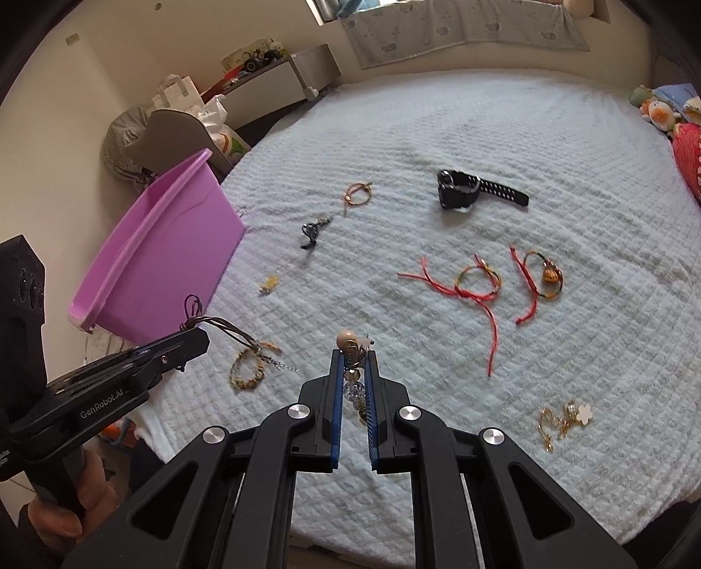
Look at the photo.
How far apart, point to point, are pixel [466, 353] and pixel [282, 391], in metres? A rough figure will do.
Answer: 0.20 metres
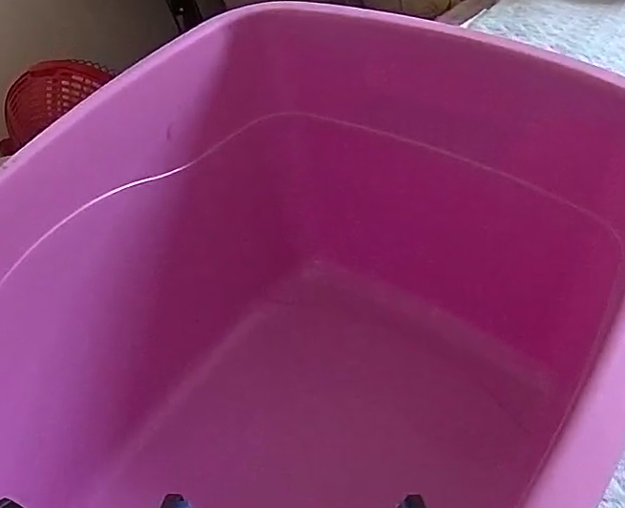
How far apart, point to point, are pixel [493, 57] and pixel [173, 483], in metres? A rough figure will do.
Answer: 0.28 metres
